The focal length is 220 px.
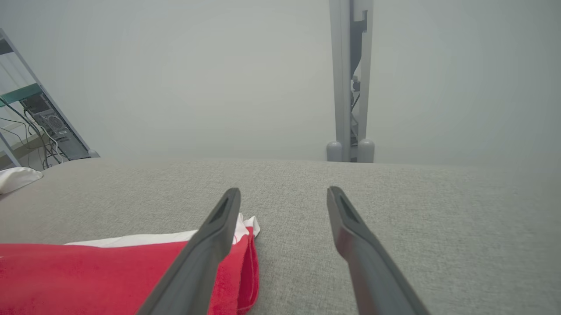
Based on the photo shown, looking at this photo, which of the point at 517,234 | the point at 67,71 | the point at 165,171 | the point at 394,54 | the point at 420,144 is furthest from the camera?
the point at 67,71

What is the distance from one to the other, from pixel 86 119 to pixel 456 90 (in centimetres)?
110.2

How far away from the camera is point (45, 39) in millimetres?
591

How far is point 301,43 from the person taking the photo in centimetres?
43.6

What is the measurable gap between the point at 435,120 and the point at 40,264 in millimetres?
625

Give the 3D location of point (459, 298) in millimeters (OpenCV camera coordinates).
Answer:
(106, 72, 122)

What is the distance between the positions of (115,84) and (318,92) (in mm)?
598

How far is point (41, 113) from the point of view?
126.5 cm

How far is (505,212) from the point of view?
6.57 inches

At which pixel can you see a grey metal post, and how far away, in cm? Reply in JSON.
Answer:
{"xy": [345, 78], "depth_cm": 46.0}

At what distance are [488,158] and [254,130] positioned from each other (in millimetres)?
553

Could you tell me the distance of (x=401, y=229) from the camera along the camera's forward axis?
6.65 inches

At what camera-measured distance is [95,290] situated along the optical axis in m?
0.147

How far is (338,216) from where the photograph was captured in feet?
0.292

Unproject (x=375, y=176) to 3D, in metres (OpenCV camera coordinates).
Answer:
(0.105, 0.001, 0.236)

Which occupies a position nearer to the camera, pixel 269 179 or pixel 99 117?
pixel 269 179

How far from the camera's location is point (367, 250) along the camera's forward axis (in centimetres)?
7.2

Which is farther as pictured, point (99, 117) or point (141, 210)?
point (99, 117)
